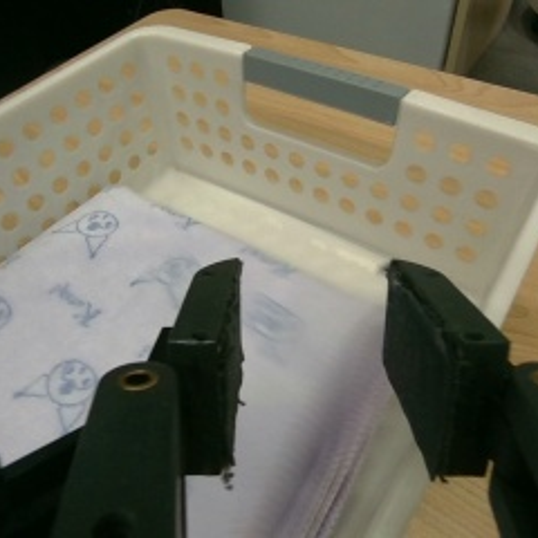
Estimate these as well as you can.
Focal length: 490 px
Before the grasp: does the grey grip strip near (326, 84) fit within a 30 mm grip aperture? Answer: yes
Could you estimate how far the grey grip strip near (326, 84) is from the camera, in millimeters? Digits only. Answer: 202
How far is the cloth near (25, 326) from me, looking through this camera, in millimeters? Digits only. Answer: 192
